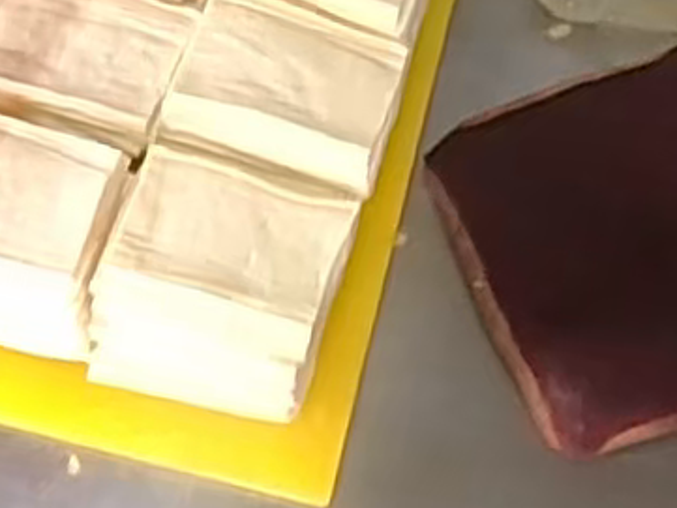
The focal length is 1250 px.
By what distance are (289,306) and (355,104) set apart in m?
0.077

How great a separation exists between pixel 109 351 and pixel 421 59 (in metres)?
0.177

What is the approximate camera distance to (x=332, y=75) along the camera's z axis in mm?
440

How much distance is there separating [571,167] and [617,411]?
98 mm

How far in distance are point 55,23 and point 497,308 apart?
0.200 meters

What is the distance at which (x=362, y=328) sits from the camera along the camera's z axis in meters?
0.486

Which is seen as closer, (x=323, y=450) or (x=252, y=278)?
(x=252, y=278)

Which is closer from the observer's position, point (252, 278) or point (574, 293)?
point (252, 278)

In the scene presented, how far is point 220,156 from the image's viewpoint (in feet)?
1.421

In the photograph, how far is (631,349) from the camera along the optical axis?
0.478 metres

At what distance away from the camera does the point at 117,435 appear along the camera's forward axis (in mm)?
481

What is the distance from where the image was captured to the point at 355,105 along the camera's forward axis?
1.431 ft

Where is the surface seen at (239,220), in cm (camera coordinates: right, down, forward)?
(-3.4, -1.2, 42.4)

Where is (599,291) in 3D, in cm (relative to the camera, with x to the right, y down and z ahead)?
(10.0, 1.4, 48.7)

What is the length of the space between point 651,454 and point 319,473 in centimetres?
12.3

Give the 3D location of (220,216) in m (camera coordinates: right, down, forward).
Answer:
(-0.040, -0.013, 0.424)

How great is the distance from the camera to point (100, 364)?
45.5 centimetres

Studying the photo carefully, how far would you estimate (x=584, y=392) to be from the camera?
47.4cm

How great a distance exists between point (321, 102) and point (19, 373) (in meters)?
0.162

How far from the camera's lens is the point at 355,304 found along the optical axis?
1.587ft
